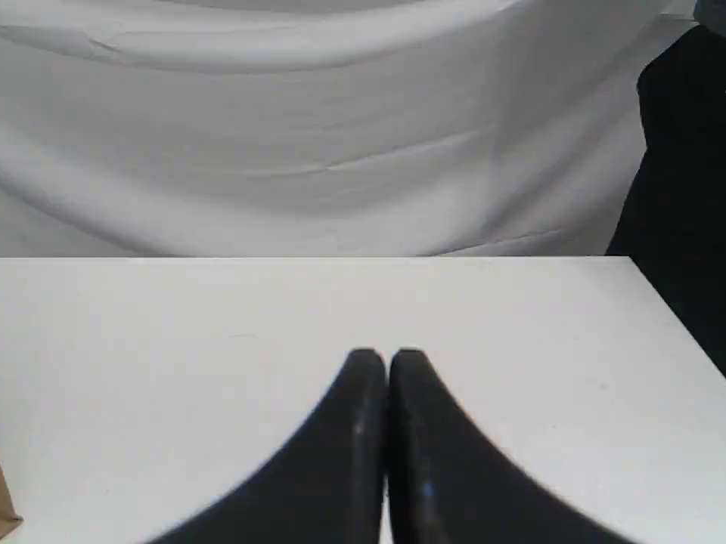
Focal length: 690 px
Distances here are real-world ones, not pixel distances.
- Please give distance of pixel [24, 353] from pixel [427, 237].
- 0.99 m
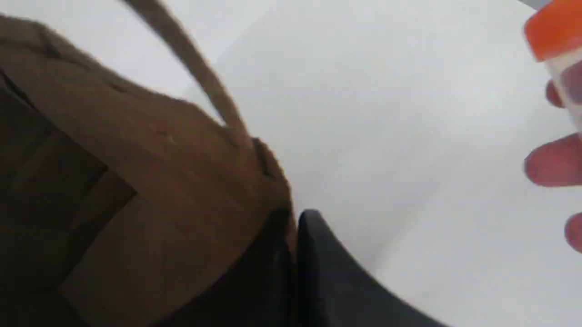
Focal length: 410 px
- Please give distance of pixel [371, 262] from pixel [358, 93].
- 0.16 m
